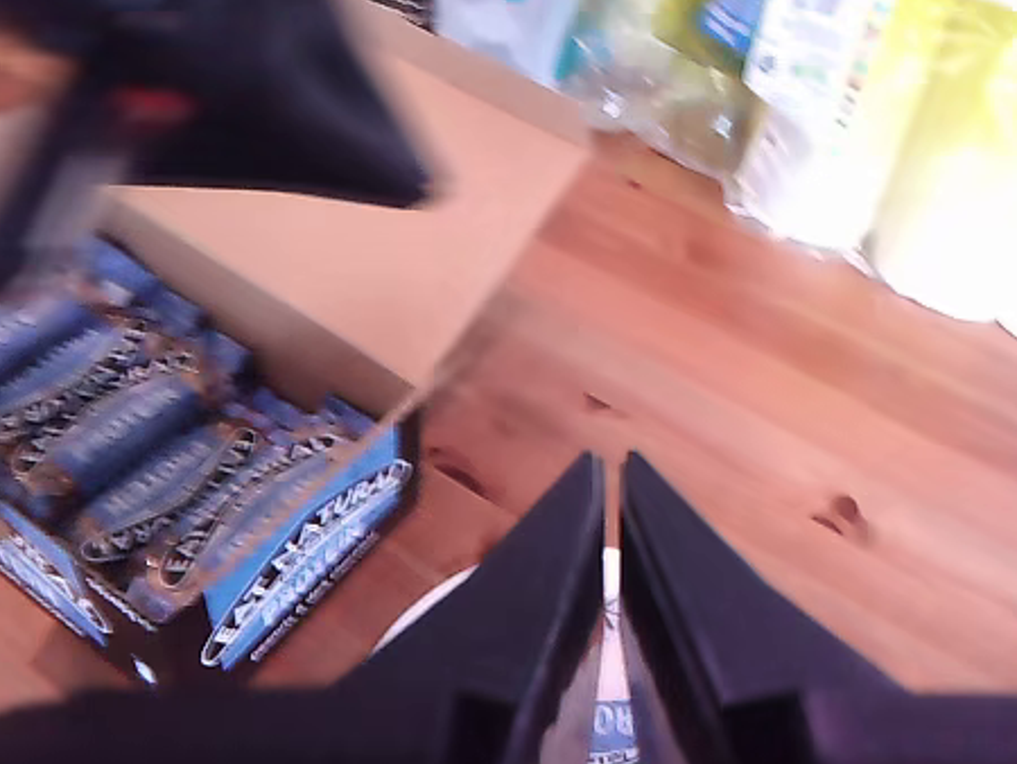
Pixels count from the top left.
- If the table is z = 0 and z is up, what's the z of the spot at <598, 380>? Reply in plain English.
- Relative to the table, the height of the spot at <598, 380> is 0.000 m.
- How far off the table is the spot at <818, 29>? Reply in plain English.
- Measured up from the table, the spot at <818, 29> is at 0.168 m.
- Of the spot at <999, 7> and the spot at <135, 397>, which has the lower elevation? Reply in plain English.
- The one that's lower is the spot at <135, 397>.
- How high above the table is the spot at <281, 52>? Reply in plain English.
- Relative to the table, the height of the spot at <281, 52> is 0.326 m.
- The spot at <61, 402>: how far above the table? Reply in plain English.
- Measured up from the table, the spot at <61, 402> is at 0.042 m.
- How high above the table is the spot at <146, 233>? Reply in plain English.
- The spot at <146, 233> is 0.080 m above the table.
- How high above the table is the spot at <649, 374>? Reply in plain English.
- Measured up from the table, the spot at <649, 374> is at 0.000 m.
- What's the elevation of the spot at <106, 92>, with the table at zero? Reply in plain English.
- Relative to the table, the height of the spot at <106, 92> is 0.324 m.
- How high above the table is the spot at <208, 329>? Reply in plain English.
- Measured up from the table, the spot at <208, 329> is at 0.036 m.
